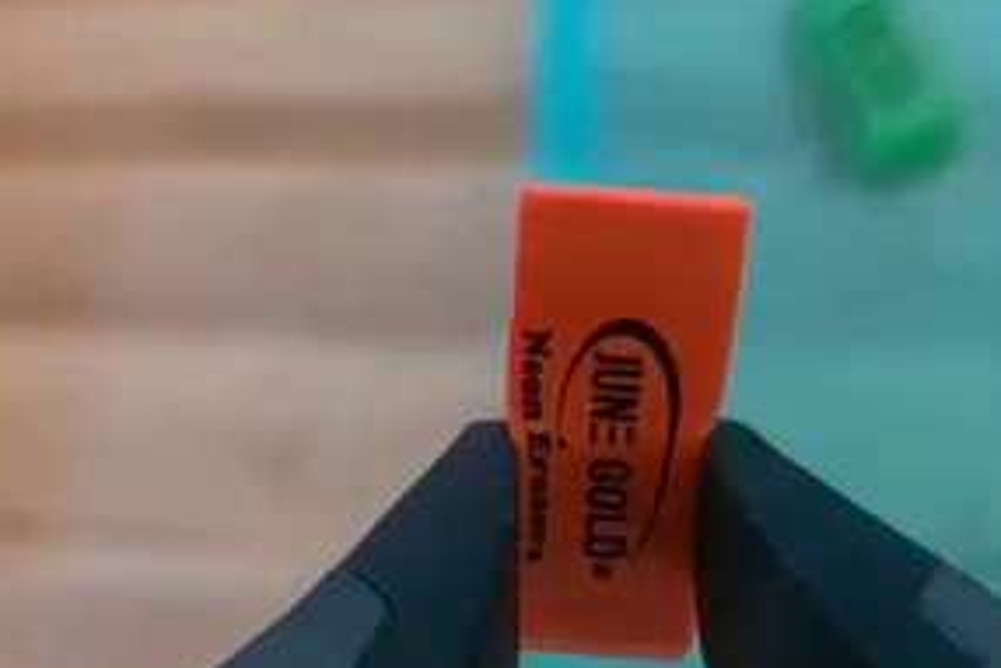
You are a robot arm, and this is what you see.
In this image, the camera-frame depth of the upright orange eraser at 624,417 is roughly 9.7 cm.
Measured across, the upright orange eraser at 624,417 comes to 1.8 cm.
